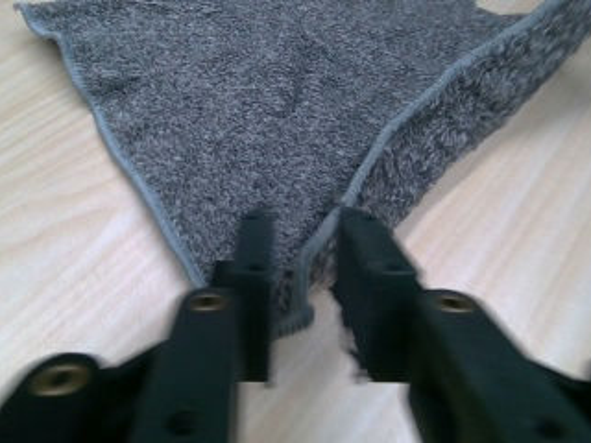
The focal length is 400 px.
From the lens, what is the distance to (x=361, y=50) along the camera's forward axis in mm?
258

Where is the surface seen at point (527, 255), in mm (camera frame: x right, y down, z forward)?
(109, 16, 196)

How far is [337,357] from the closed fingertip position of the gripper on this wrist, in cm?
6.3

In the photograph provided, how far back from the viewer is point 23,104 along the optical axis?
20.1 centimetres

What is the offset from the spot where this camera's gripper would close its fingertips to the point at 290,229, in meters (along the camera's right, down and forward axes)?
(-0.005, -0.004, 0.066)

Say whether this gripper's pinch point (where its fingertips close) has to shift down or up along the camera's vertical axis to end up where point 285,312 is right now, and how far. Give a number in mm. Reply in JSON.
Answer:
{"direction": "down", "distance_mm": 26}

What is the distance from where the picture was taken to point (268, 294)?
0.265ft

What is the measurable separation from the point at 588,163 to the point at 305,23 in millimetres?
192

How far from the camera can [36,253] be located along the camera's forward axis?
6.27 inches

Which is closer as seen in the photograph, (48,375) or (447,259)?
(48,375)

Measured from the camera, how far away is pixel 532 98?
266 mm

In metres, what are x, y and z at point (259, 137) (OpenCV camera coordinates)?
(-0.019, -0.043, 0.207)

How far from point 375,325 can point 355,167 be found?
13.1 centimetres

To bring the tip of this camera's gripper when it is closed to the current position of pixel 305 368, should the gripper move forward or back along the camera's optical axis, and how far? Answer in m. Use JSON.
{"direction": "forward", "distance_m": 0.038}

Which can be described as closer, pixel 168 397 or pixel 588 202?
pixel 168 397

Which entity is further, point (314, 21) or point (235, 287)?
point (314, 21)

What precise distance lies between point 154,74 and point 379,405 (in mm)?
201

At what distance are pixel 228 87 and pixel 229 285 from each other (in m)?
0.170

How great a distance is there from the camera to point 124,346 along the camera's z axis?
14.6 cm

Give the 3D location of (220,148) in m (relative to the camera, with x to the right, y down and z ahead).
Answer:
(-0.038, -0.037, 0.201)

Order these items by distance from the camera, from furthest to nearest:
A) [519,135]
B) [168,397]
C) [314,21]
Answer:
1. [314,21]
2. [519,135]
3. [168,397]

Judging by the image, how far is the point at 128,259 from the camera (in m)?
0.164

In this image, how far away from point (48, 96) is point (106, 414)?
0.203 metres

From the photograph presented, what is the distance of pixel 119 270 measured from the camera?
161 millimetres

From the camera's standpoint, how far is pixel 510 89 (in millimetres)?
221

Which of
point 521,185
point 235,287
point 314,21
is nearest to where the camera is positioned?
point 235,287

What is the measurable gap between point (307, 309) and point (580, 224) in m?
0.156
